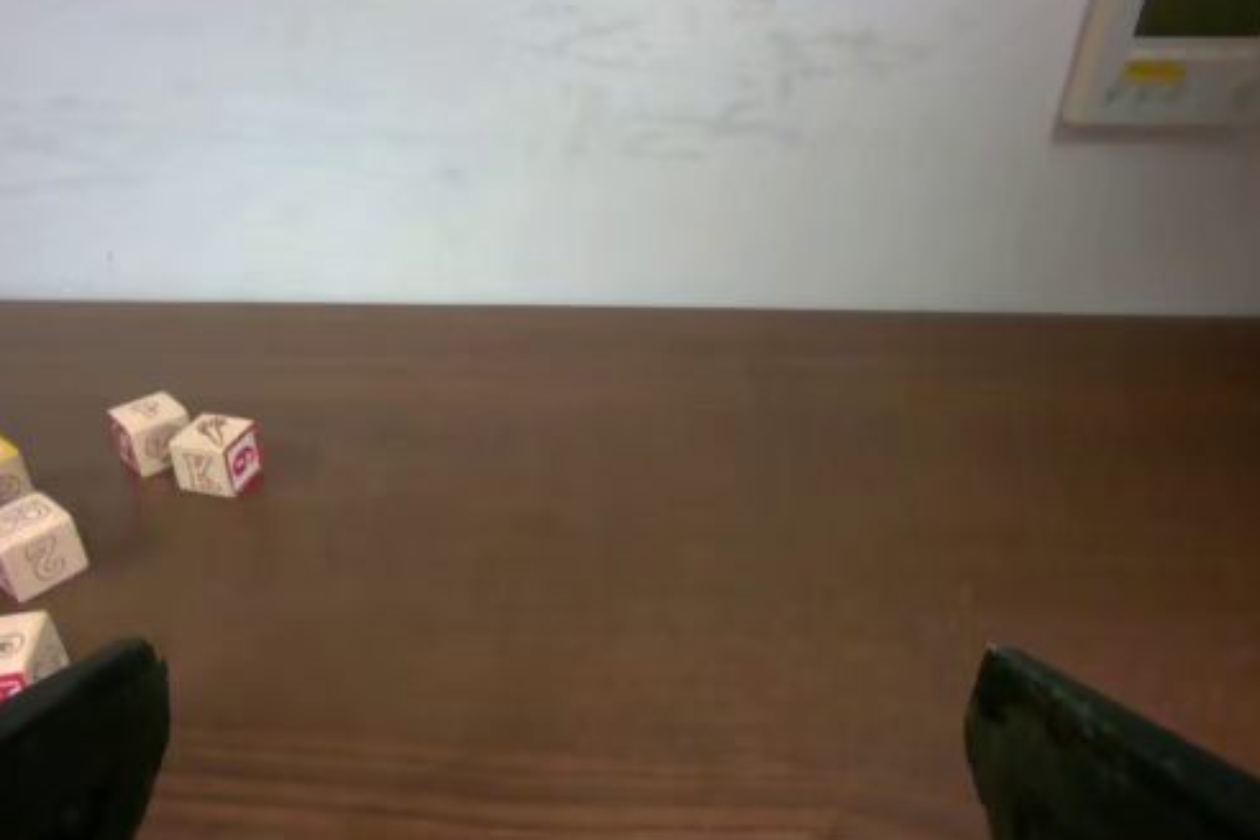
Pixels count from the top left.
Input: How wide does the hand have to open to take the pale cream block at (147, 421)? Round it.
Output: Approximately 3 cm.
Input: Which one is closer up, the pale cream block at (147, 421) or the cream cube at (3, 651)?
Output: The cream cube is in front.
